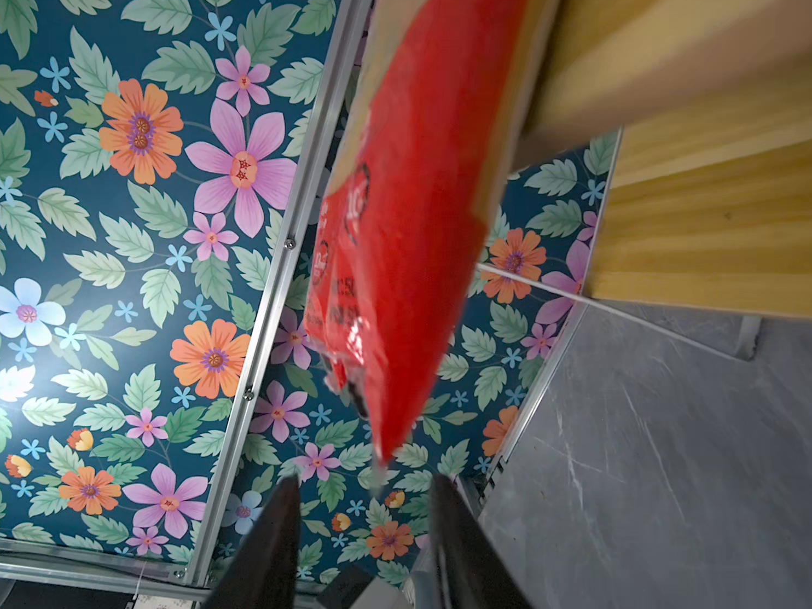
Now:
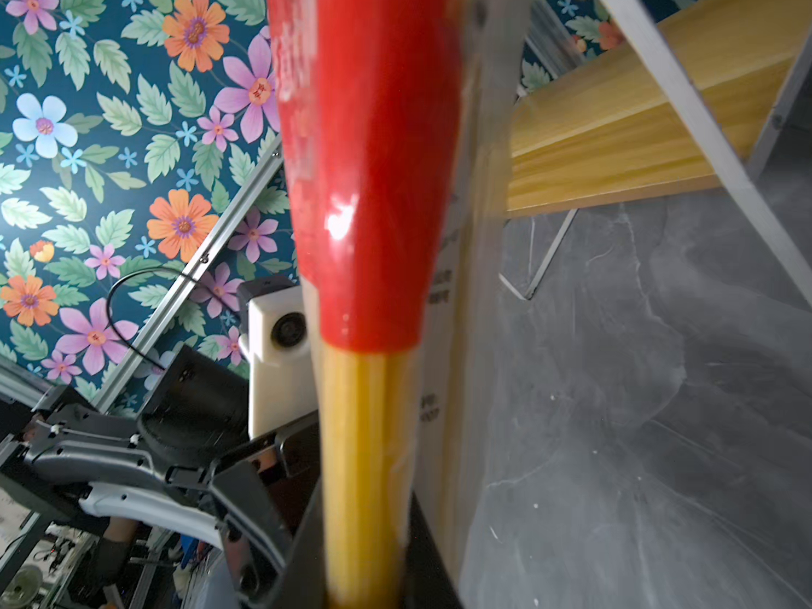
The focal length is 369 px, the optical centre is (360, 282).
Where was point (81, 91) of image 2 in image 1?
[46, 259]
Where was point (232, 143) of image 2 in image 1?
[233, 246]
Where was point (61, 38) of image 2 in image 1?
[0, 210]
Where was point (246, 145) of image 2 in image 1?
[251, 241]
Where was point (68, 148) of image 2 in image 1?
[60, 327]
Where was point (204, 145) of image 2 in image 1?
[202, 262]
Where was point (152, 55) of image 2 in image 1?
[103, 184]
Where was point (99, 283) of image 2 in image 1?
[150, 450]
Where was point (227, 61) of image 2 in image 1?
[191, 151]
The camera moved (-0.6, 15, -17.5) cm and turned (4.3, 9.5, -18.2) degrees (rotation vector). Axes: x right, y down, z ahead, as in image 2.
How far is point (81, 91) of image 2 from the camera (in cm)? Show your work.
Match in image 1: (46, 259)
Lens distortion: small, but non-square pixels can throw off triangulation
Depth ≈ 57.1 cm
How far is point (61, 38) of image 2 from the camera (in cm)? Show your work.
Match in image 1: (0, 210)
Lens distortion: small, but non-square pixels can throw off triangulation
Depth ≈ 54.9 cm
